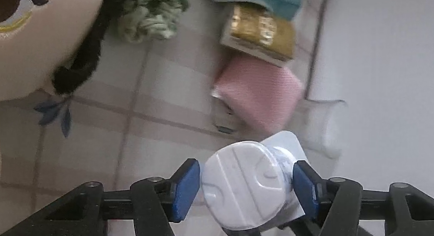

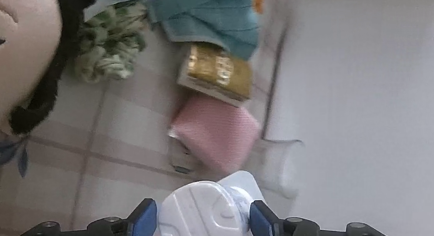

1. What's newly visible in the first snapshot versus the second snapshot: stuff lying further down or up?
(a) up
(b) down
(b) down
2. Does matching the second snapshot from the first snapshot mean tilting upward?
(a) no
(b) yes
(b) yes
